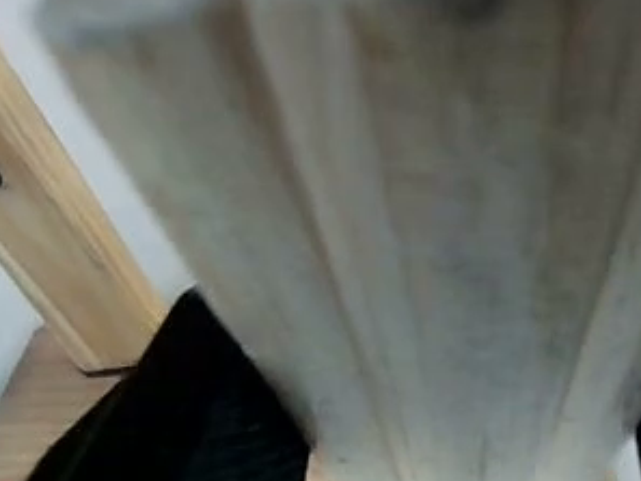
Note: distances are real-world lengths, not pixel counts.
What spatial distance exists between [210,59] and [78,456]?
3.7 centimetres

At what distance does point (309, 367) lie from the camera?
0.219 ft

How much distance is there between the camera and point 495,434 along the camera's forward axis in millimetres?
71

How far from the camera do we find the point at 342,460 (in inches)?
3.27

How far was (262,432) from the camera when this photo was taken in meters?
0.069

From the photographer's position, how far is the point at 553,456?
0.075 m

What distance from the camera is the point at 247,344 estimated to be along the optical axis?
6.7cm

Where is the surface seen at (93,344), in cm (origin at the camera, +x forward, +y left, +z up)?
(27.7, 8.4, -3.9)

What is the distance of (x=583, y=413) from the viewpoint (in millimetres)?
67

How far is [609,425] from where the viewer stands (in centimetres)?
7.0

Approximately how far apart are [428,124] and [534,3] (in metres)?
0.011

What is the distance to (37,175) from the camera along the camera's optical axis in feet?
0.742

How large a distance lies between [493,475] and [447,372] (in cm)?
2.7

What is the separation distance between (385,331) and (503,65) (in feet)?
0.088

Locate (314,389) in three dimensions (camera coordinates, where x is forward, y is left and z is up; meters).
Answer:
(0.070, 0.000, -0.015)

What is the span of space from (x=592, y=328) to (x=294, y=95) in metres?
0.033

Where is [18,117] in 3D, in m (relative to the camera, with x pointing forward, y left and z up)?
(0.217, 0.088, 0.037)

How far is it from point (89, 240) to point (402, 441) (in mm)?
191
